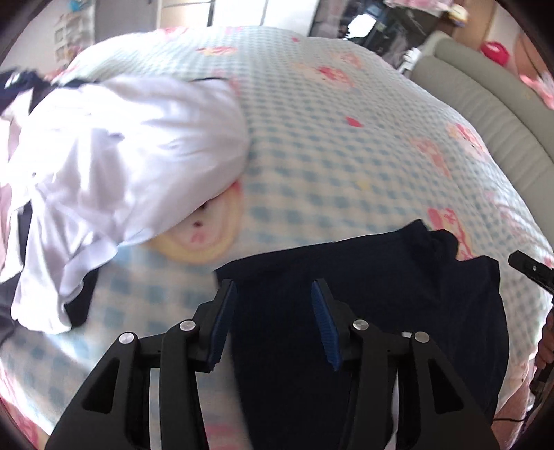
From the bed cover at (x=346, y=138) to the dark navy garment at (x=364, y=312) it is 26.0 centimetres.
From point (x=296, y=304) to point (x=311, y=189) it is 12.6 centimetres.
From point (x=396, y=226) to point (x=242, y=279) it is 18.3 centimetres.
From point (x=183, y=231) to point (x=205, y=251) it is 2.6 centimetres.
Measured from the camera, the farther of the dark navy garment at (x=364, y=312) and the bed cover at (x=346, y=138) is the bed cover.
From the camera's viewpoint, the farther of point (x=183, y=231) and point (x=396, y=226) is point (x=396, y=226).
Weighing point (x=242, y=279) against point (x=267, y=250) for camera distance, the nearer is point (x=242, y=279).
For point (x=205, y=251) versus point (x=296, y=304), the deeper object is point (x=205, y=251).
